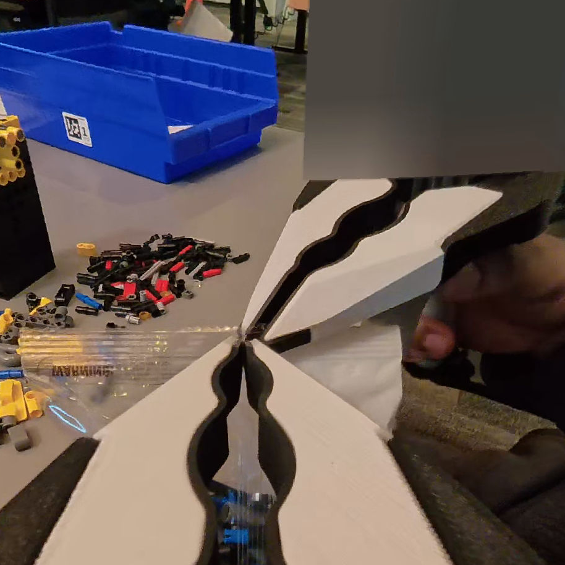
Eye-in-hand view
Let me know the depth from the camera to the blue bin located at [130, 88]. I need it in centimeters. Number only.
53.1
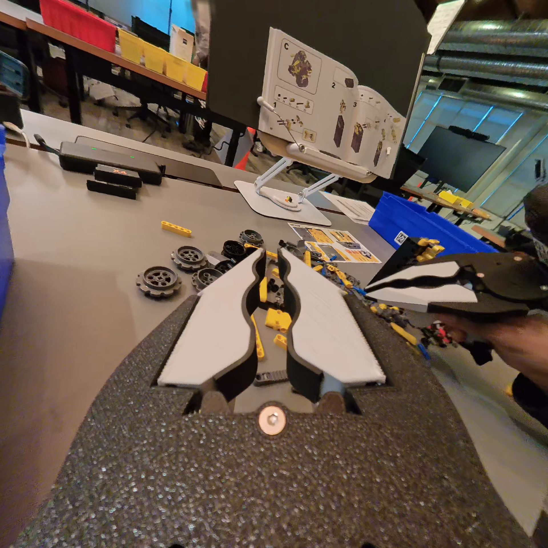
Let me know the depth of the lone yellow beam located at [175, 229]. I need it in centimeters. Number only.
30.7
